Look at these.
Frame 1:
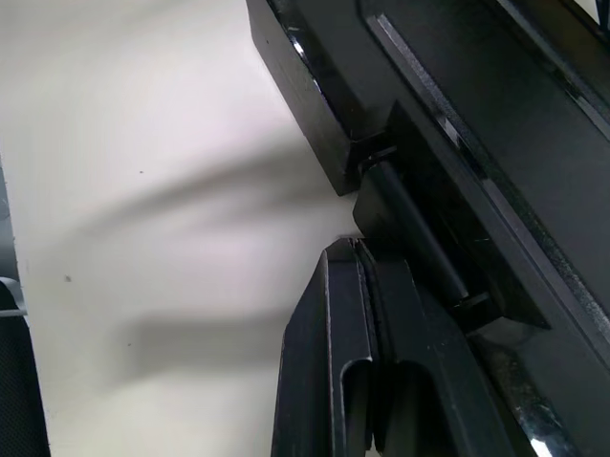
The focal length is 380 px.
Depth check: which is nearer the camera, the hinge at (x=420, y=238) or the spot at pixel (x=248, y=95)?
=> hinge at (x=420, y=238)
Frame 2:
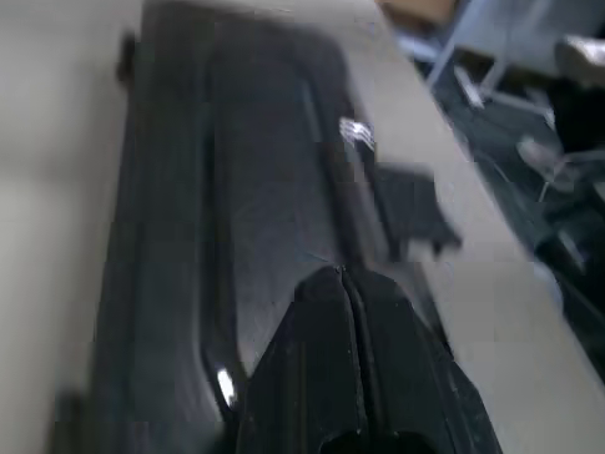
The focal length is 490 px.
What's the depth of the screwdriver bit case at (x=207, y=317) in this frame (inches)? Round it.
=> 4
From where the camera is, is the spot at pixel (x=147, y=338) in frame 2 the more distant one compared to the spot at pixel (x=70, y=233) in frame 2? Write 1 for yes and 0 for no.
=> 0
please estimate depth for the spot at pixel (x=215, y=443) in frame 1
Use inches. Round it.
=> 3
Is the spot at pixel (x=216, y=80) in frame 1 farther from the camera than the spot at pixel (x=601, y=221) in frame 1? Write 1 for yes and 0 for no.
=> 1
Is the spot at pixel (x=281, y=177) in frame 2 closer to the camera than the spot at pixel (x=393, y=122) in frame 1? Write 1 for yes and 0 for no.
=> 0
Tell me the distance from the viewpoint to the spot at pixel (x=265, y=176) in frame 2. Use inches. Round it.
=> 5
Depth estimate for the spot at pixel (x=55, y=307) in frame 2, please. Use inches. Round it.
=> 4
